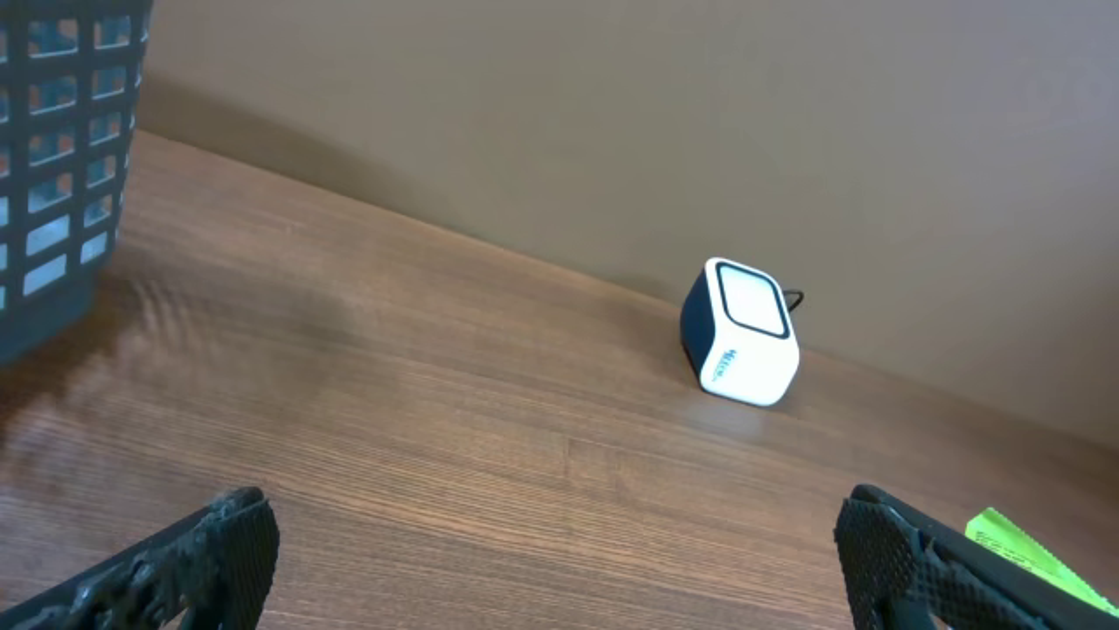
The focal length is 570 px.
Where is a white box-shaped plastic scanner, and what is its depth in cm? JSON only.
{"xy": [743, 333], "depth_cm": 50.1}
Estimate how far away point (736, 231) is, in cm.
62.6
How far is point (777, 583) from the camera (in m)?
0.350
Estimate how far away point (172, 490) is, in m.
0.259
